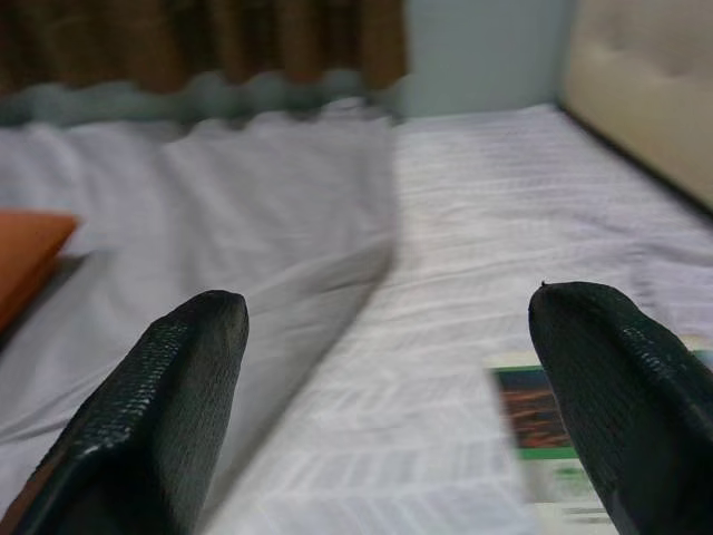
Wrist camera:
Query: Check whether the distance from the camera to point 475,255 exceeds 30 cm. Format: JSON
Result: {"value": true}
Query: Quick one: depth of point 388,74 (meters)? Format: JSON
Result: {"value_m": 0.849}
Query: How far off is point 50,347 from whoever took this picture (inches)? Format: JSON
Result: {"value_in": 18.3}
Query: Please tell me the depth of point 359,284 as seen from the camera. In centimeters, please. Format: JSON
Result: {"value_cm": 51.0}
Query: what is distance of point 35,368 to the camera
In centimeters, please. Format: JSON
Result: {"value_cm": 43.9}
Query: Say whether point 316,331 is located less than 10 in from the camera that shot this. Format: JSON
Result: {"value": false}
